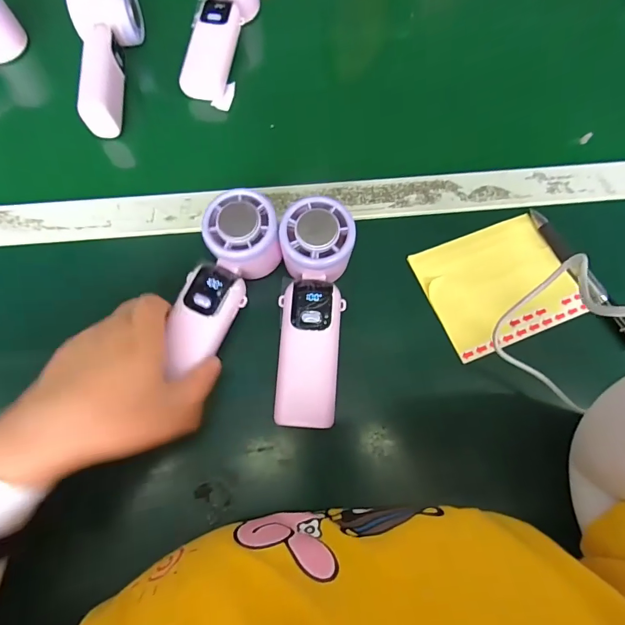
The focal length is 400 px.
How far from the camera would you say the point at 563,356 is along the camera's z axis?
1.158 ft

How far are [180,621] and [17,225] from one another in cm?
34.4

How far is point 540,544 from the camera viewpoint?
0.211m

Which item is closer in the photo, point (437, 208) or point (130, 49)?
point (437, 208)

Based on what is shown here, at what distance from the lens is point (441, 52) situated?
2.467 feet

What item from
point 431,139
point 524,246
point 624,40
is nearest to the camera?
point 524,246

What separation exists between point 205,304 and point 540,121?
0.623m

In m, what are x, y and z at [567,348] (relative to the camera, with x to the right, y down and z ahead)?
(0.221, 0.031, 0.350)

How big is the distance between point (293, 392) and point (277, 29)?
1.018 metres

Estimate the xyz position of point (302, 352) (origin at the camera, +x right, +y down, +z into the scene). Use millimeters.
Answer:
(-7, 28, 290)

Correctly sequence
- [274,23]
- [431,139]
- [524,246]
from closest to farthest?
[524,246]
[431,139]
[274,23]

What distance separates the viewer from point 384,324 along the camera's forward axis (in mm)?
611

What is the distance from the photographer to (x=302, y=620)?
182mm

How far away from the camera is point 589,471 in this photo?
25.0 centimetres

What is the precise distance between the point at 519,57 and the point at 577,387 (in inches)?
22.46

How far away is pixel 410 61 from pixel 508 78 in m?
0.208

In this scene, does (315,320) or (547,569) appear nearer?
(547,569)

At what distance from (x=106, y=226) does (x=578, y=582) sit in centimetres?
40.4

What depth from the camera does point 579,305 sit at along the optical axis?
32.7cm

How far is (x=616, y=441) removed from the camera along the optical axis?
9.23 inches

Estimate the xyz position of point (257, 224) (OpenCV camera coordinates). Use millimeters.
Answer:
(-40, -64, 294)

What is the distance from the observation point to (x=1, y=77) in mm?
439

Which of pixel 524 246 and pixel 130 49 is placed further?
pixel 130 49
